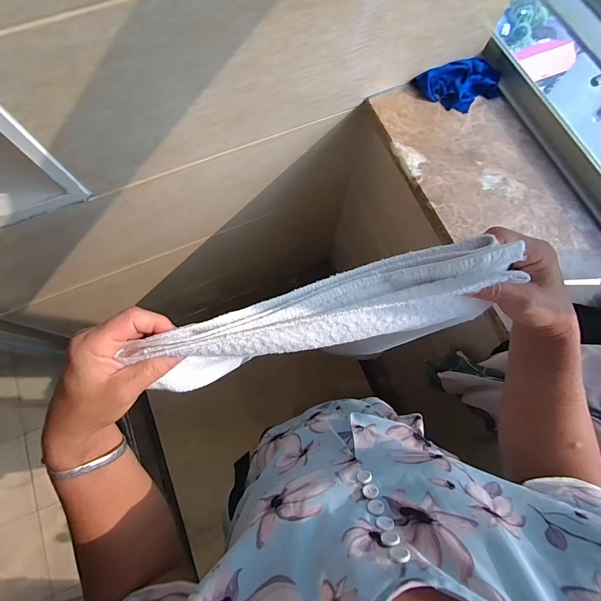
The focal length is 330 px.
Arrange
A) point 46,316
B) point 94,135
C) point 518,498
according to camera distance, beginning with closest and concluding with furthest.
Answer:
point 518,498
point 94,135
point 46,316

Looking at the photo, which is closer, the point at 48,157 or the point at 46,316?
the point at 48,157

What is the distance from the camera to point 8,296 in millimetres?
1159

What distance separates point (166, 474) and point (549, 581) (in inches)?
74.38

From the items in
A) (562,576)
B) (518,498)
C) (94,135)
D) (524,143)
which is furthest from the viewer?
(524,143)

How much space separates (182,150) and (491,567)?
32.06 inches

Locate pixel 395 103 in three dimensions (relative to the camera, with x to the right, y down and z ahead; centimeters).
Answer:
(22.4, -46.2, 76.6)

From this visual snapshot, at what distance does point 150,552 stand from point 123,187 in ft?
2.352

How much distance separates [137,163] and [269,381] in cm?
116.1

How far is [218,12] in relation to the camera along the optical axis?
48.9 centimetres

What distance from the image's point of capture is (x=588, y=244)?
2.192 ft

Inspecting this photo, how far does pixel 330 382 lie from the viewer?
62.80 inches

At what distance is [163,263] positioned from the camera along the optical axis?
119.8 cm

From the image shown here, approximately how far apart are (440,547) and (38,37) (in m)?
0.723

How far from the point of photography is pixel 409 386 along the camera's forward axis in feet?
4.366

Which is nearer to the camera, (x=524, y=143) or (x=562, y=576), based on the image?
(x=562, y=576)

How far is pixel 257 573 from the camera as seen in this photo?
23.0cm

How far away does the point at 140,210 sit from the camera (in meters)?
0.848

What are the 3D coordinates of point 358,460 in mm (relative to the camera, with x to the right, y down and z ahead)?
(59, 162, 331)

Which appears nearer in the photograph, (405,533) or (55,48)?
(405,533)

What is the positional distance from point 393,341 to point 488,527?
0.353 metres

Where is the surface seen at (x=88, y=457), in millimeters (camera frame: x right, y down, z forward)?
(-190, 141, 293)

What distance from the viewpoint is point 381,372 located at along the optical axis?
156.1cm
